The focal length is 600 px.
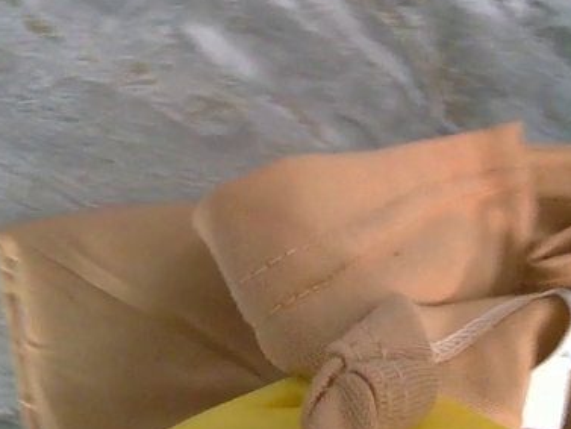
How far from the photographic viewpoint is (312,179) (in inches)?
4.67

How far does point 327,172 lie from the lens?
12.1cm

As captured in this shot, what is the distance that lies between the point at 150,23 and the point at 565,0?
0.261 m

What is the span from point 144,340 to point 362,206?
92mm

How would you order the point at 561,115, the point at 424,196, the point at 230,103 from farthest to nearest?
the point at 561,115, the point at 230,103, the point at 424,196

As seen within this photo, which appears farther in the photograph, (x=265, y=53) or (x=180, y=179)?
(x=265, y=53)

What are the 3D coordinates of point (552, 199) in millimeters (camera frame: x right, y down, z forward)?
(76, -4, 163)

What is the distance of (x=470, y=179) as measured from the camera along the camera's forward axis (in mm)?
134

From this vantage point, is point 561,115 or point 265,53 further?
point 561,115

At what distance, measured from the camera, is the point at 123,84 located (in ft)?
0.682

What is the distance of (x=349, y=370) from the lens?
0.247ft

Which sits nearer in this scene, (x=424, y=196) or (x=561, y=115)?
(x=424, y=196)

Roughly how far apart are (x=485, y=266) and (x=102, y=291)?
11.2 centimetres

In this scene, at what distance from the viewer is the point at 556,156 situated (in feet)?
0.550

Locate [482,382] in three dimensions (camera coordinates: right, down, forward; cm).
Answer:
(4.1, 3.5, 12.2)

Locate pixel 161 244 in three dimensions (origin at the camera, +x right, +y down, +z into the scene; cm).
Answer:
(-3.8, 0.9, 19.0)

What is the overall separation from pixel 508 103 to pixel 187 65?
0.576 ft

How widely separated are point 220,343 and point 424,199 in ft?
0.281

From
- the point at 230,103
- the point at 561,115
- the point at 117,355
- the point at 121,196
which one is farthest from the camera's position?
the point at 561,115

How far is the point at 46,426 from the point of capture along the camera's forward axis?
7.02 inches

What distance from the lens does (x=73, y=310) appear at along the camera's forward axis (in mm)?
180

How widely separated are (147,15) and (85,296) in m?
0.102

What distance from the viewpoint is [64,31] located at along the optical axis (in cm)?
20.0
